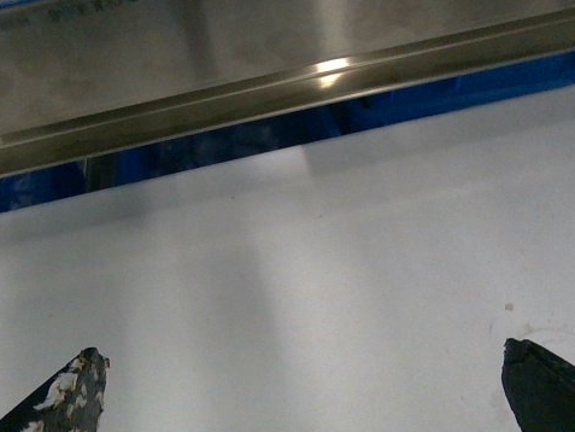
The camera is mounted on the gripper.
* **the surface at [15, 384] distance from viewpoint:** 0.312 m
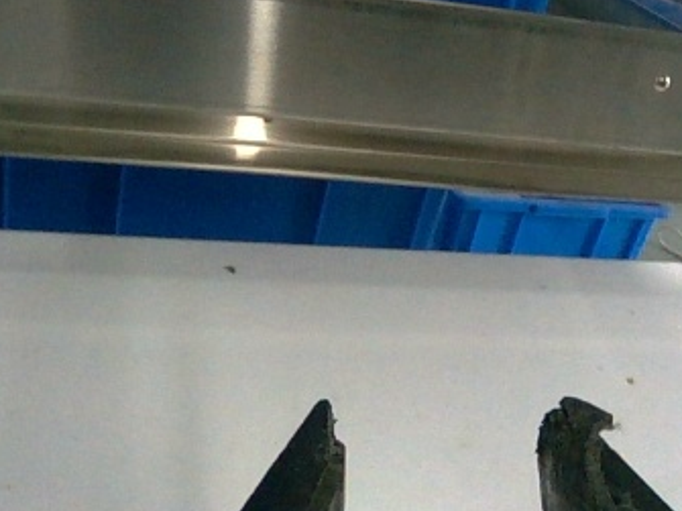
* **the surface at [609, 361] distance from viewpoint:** 0.500 m
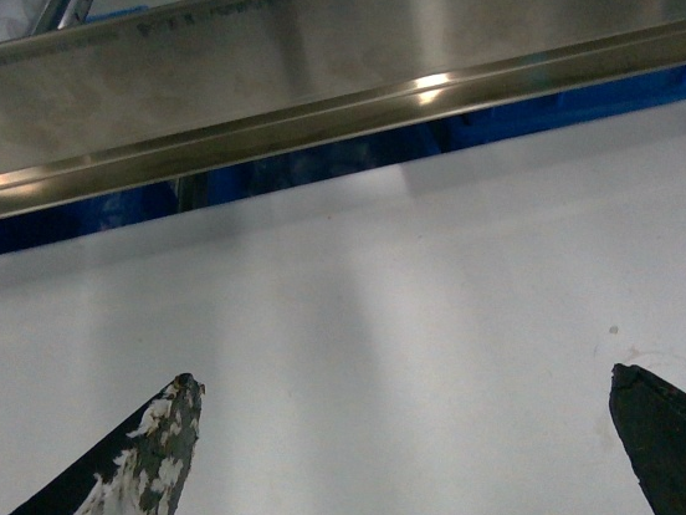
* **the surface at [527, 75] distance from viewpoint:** 0.305 m
